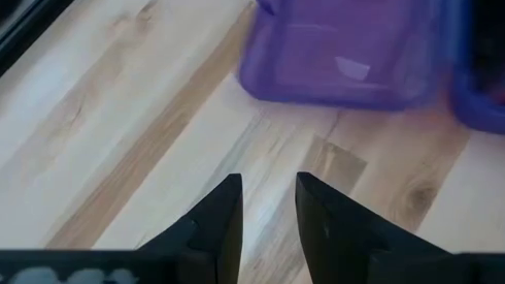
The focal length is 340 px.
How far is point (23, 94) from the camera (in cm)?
33.2
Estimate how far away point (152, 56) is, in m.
0.31
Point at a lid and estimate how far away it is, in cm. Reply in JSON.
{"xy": [345, 45], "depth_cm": 25.8}
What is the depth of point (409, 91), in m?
0.23
